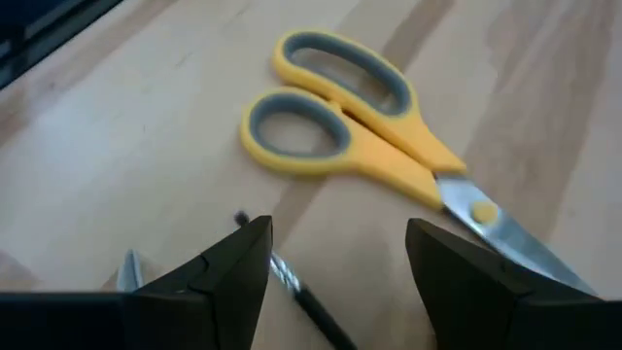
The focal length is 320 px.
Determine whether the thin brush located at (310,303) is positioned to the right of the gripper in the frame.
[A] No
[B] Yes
[A] No

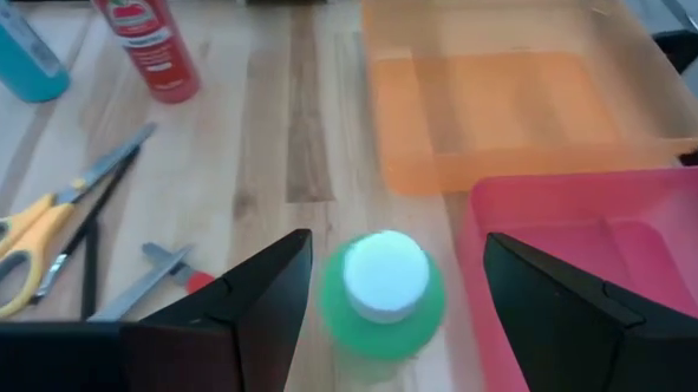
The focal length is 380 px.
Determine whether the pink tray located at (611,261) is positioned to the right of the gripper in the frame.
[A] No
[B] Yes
[B] Yes

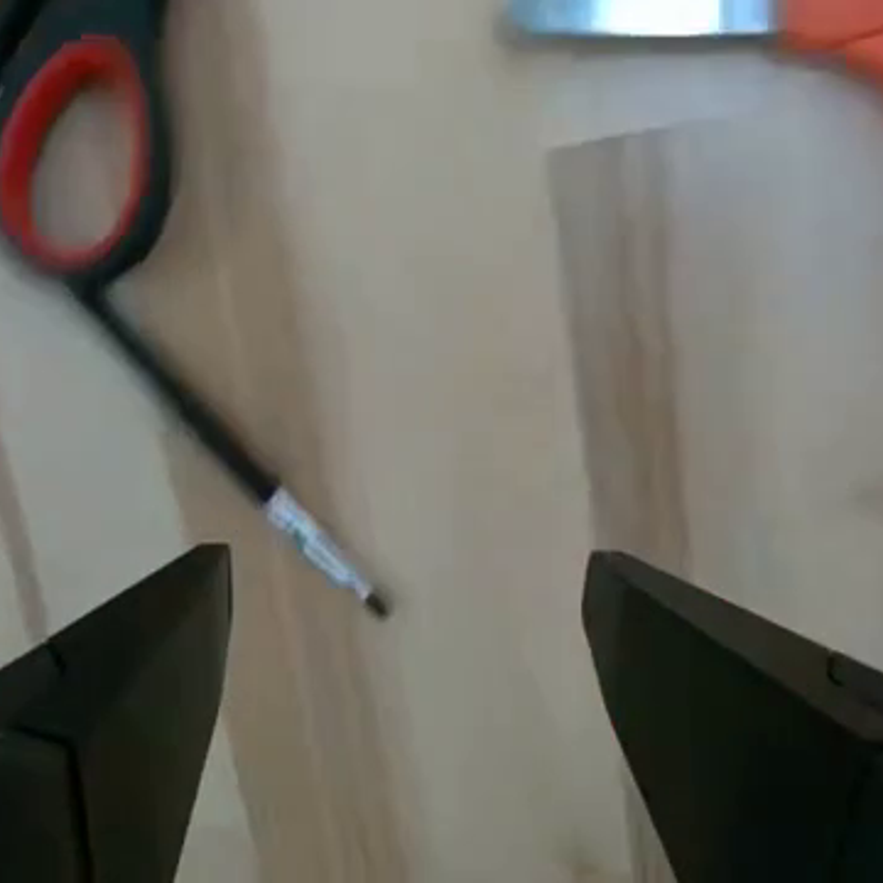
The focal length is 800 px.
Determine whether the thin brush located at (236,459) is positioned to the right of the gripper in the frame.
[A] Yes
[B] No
[B] No

